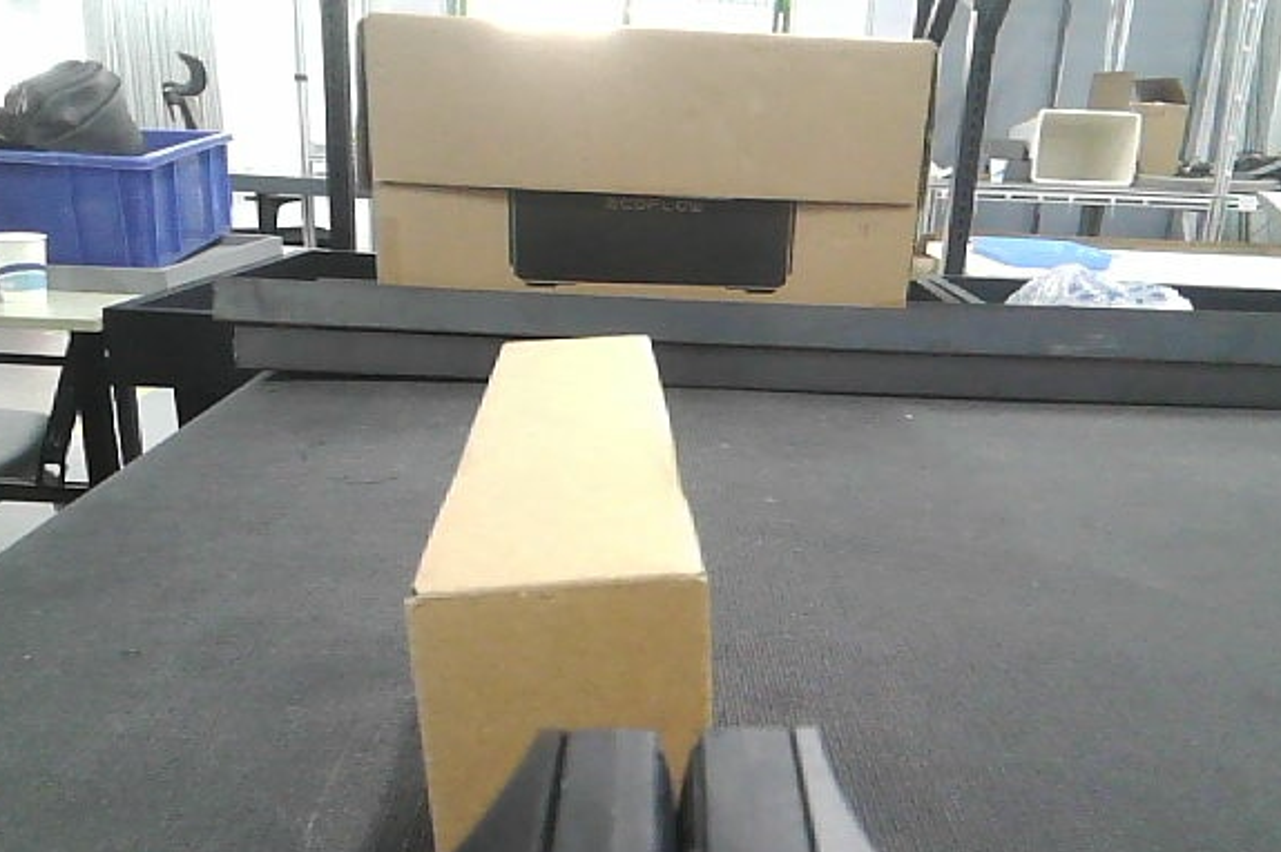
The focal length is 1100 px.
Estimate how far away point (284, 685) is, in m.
0.461
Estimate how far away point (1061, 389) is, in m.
0.973
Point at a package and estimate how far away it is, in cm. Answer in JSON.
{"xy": [561, 558], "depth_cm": 23.9}
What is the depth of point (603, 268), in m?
0.967
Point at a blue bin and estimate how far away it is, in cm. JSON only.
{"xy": [103, 192], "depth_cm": 153.2}
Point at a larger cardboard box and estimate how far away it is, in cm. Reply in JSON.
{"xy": [650, 159], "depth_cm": 93.1}
